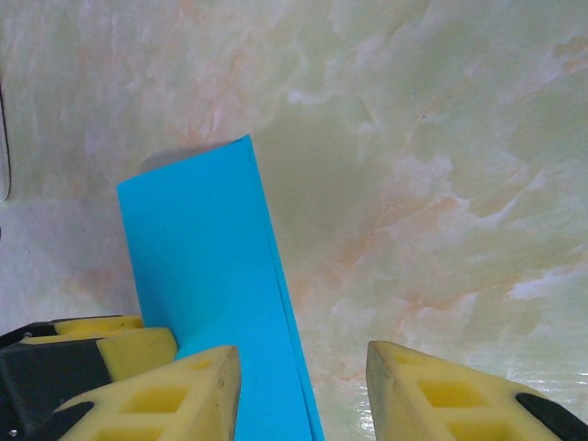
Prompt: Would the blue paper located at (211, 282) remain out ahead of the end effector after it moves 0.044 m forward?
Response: Yes

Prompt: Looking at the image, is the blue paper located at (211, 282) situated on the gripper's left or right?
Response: For alignment with the blue paper located at (211, 282), the direction of travel is left.

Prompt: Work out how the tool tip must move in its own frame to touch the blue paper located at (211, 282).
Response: In the gripper's own frame, the offset from the fingertips to the blue paper located at (211, 282) is 0.044 m left, 0.030 m down and 0.080 m forward.

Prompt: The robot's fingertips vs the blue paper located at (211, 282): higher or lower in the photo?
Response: In the photo, the robot's fingertips appear lower than the blue paper located at (211, 282).

